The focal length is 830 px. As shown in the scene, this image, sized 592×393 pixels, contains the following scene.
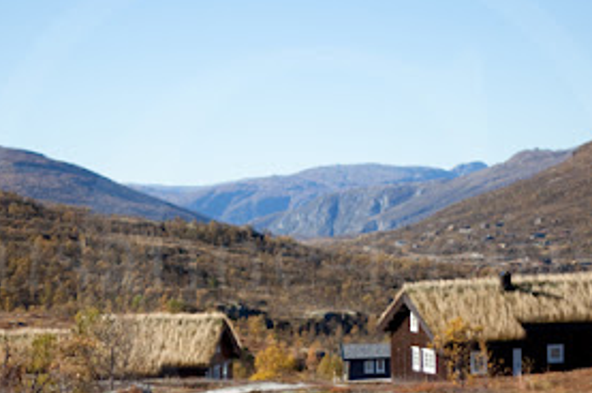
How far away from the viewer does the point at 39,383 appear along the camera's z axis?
34.1 m

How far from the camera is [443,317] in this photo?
51064 millimetres

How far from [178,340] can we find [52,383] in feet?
74.5

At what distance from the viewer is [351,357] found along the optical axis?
75.7m

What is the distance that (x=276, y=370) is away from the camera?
224 feet

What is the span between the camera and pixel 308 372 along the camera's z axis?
7411 cm

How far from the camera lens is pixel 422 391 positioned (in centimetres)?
4007

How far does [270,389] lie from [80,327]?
12.6 m

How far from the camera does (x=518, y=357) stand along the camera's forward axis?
166ft

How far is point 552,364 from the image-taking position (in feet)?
167

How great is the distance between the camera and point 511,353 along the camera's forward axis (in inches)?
1991

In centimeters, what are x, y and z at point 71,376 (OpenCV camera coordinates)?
(-918, 744, 3350)

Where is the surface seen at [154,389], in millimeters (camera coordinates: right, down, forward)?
(-8252, 11391, 47866)

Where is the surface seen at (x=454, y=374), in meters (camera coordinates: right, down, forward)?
(9.48, 10.74, 48.91)
